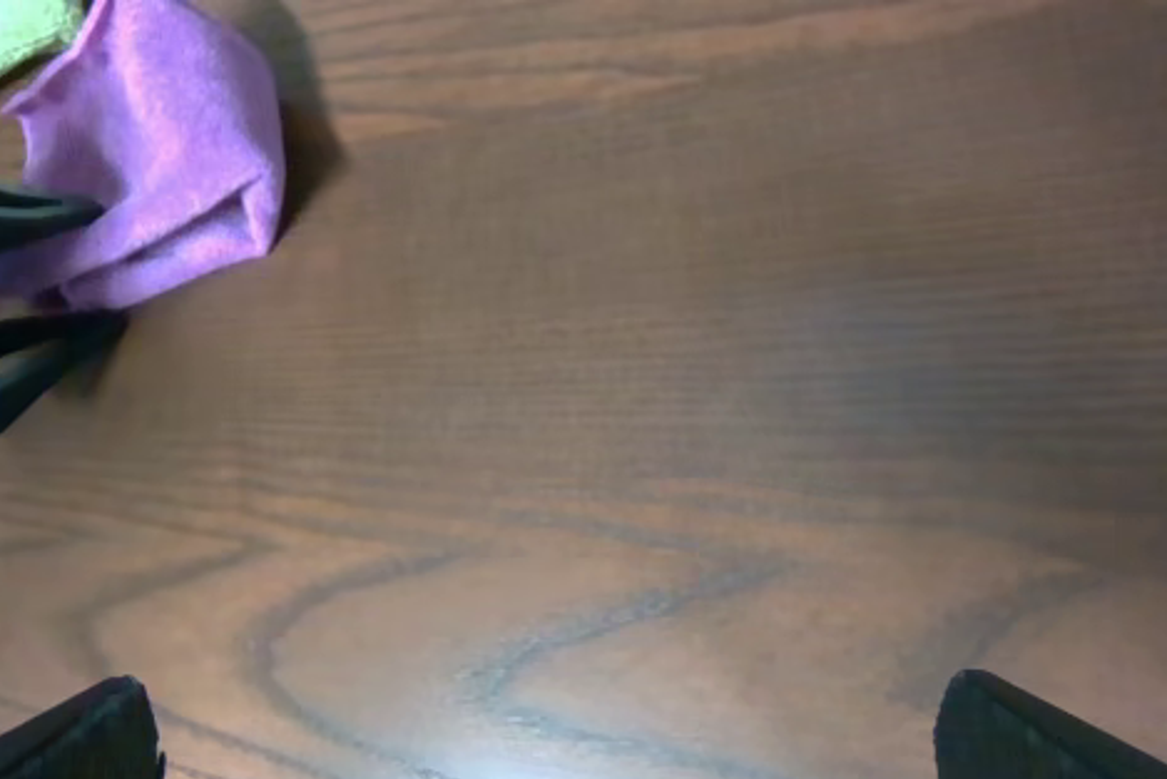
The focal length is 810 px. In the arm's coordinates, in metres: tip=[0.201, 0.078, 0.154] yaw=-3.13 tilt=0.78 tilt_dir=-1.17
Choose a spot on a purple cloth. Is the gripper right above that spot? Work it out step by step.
Purple cloth: at (150, 110)
Going straight down, the gripper lands at: (731, 703)
Error right in the picture ≈ -0.213 m
Error up in the picture ≈ 0.230 m
Picture right, in the arm's axes = (cos(yaw), sin(yaw)) = (cos(-3.13), sin(-3.13)) = (-1.000, -0.012)
Picture up, in the arm's axes = (-sin(yaw), cos(yaw)) = (0.012, -1.000)
Move = error right × picture right + error up × picture up = -0.213 × (-1.000, -0.012) + 0.230 × (0.012, -1.000) = (0.216, -0.227) m
Goal = tip + move = (0.201, 0.078) + (0.216, -0.227) = (0.417, -0.149) m
Distance to move = √(0.216² + (-0.227)²) = 0.313 m
Lined up (within 0.02 m)? 0.313 ≥ 0.02, so no
